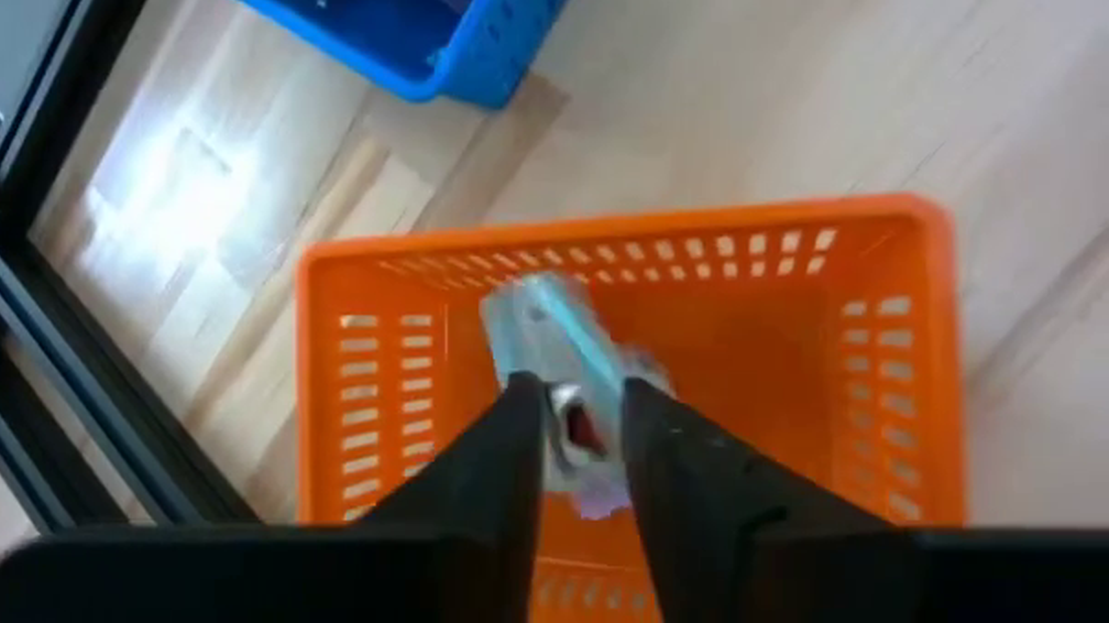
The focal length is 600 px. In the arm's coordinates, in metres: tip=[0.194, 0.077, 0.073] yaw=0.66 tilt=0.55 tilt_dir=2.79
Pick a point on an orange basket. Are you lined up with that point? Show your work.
Orange basket: pixel (633, 255)
Where the gripper would land: (597, 398)
Offset right in the image: about 0.004 m
Offset up in the image: about 0.035 m
Image right, in the arm's axes = (cos(yaw), sin(yaw)) = (cos(0.66), sin(0.66)) = (0.790, 0.613)
Image up, in the arm's axes = (-sin(yaw), cos(yaw)) = (-0.613, 0.790)
Move = offset right * image right + offset up * image up = 0.004 * (0.790, 0.613) + 0.035 * (-0.613, 0.790) = (-0.018, 0.030) m
Goal = tip + move = (0.194, 0.077) + (-0.018, 0.030) = (0.176, 0.107) m
Distance to move = sqrt((-0.018)^2 + 0.030^2) = 0.035 m
Lined up (within 0.02 m)? 0.035 >= 0.02, so no
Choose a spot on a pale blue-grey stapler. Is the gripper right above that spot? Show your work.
Pale blue-grey stapler: pixel (550, 330)
Where the gripper would land: (597, 398)
Offset right in the image: about -0.013 m
Offset up in the image: about 0.015 m
Image right, in the arm's axes = (cos(yaw), sin(yaw)) = (cos(0.66), sin(0.66)) = (0.790, 0.613)
Image up, in the arm's axes = (-sin(yaw), cos(yaw)) = (-0.613, 0.790)
Move = offset right * image right + offset up * image up = -0.013 * (0.790, 0.613) + 0.015 * (-0.613, 0.790) = (-0.019, 0.004) m
Goal = tip + move = (0.194, 0.077) + (-0.019, 0.004) = (0.175, 0.081) m
Distance to move = sqrt((-0.019)^2 + 0.004^2) = 0.019 m
Lined up (within 0.02 m)? 0.019 < 0.02, so yes
